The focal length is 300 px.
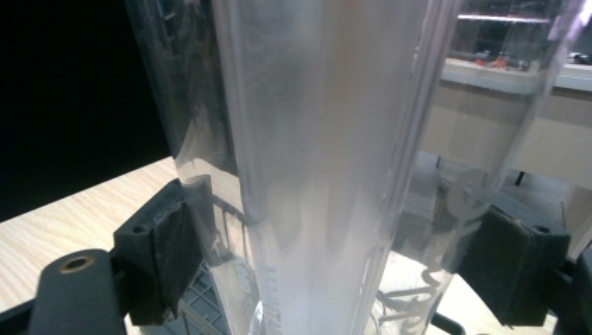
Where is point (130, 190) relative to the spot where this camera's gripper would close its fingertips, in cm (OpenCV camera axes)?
(-26.2, 2.9, 35.2)

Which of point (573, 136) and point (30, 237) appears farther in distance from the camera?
point (573, 136)

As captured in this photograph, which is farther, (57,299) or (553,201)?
(553,201)

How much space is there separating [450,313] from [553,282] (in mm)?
286

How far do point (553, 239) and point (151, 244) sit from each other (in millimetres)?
84

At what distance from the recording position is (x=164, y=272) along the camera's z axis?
2.64 inches

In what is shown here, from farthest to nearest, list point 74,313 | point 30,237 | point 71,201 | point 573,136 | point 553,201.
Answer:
point 553,201
point 573,136
point 71,201
point 30,237
point 74,313

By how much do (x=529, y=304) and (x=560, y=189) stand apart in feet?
7.27

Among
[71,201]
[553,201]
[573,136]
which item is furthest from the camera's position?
[553,201]

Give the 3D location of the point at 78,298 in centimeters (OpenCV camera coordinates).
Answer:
(-3.7, 2.2, 5.1)

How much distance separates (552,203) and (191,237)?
2069mm

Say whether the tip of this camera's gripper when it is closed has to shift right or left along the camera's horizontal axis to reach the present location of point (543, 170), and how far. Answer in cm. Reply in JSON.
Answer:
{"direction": "right", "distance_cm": 100.6}

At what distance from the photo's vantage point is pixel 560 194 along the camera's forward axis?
1.67m

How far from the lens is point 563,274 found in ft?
0.21

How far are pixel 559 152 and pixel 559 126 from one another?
0.354ft

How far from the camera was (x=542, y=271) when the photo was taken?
2.56 inches

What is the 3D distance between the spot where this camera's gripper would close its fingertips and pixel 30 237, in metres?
0.43

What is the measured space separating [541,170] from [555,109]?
25.7 centimetres

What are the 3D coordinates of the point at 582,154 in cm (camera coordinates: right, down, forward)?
(107.7, -4.9, 113.0)

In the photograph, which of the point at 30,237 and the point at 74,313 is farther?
the point at 30,237

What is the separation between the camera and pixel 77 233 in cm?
37.8

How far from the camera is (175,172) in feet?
1.70

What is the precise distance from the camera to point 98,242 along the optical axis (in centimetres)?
36.7

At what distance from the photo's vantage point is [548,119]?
1.15 metres

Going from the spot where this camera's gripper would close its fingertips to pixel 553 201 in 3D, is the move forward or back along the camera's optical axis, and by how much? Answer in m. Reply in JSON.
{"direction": "forward", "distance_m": 1.506}

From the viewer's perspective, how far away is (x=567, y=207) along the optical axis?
4.895 ft

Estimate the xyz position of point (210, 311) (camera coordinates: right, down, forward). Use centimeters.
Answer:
(-7.5, 12.7, 26.5)
